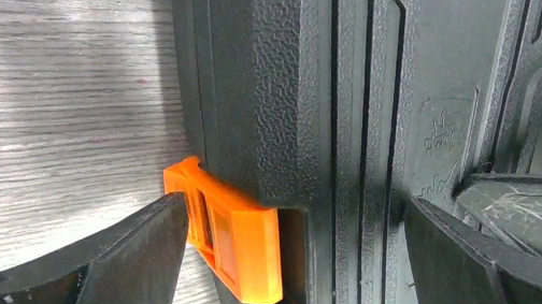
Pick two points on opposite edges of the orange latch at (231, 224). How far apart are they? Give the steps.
Physical size ≈ 5.3 cm
Endpoints: (180, 161), (282, 287)
Size in pixels = √((282 − 180)² + (287 − 161)²) = 162 px
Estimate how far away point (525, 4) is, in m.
0.144
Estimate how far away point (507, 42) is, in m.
0.146
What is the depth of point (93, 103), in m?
0.140
